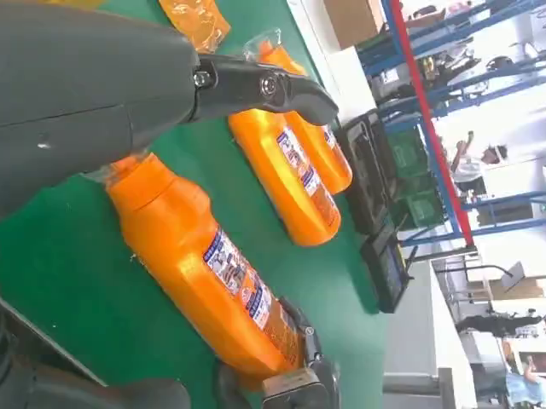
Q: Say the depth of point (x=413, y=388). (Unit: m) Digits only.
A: 1.339
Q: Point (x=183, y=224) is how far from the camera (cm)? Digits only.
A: 28.0
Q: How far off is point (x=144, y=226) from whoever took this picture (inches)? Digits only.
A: 10.7
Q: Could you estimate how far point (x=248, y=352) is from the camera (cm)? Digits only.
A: 32.5
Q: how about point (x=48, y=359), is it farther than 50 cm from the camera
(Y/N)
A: N
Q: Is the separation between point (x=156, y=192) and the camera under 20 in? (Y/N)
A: Y
